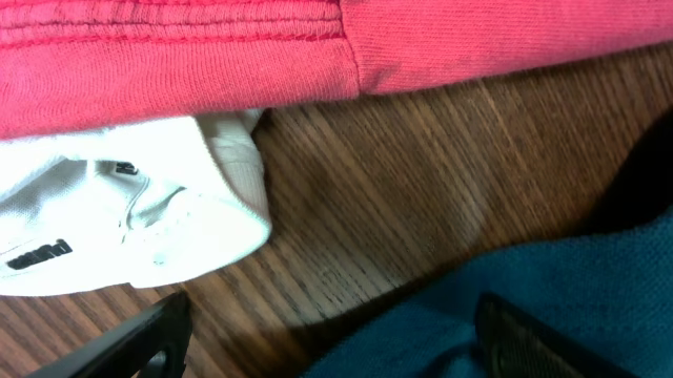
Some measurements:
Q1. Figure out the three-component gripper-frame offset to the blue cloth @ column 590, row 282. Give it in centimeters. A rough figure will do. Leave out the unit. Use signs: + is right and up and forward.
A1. (7, 1, 0)

